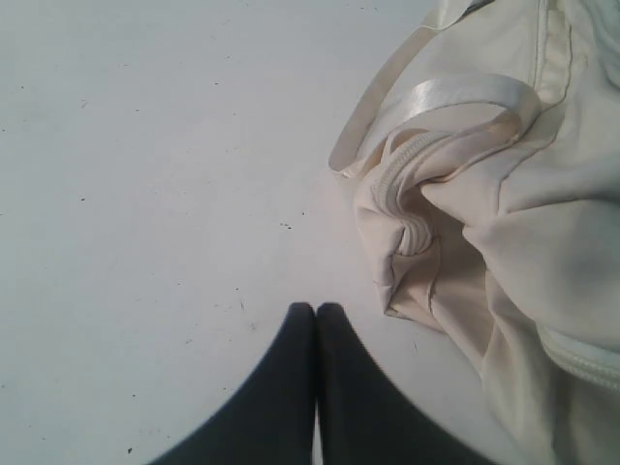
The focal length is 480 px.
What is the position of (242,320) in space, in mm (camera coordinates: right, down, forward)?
(-34, 56, 247)

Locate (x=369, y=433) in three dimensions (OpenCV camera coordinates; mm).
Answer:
(8, 30, 66)

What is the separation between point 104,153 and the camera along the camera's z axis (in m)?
0.36

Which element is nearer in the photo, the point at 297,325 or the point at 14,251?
the point at 297,325

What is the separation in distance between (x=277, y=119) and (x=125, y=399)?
23.3 cm

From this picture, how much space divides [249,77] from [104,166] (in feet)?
0.49

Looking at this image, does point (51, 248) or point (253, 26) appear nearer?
point (51, 248)

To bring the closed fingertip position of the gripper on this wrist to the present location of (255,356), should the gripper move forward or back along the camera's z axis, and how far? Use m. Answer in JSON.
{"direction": "forward", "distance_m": 0.112}

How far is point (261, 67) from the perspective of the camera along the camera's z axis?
0.44 metres

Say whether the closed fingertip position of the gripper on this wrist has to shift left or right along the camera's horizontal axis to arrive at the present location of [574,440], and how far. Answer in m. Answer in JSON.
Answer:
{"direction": "right", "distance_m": 0.101}

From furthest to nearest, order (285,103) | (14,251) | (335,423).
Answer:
(285,103) → (14,251) → (335,423)

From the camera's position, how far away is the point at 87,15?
0.55 m

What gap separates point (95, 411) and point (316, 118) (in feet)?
0.83

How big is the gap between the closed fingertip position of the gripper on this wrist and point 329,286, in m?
0.14

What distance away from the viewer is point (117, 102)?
41.5cm

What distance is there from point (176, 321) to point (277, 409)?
0.19 meters

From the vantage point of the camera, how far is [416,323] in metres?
0.24

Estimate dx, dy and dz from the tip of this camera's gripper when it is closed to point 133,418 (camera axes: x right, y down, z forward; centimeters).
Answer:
(-7.9, 6.0, 9.4)

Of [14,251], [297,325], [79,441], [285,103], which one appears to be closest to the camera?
[297,325]

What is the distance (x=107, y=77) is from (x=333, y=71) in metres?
0.21

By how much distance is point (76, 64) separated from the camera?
18.47 inches

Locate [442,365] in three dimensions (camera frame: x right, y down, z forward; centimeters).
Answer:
(6.4, 7.3, 22.8)

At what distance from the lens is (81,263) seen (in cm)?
28.2

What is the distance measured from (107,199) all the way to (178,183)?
0.05 metres

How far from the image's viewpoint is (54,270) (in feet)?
0.92

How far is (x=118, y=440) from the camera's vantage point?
0.679 ft

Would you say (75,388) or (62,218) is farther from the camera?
(62,218)
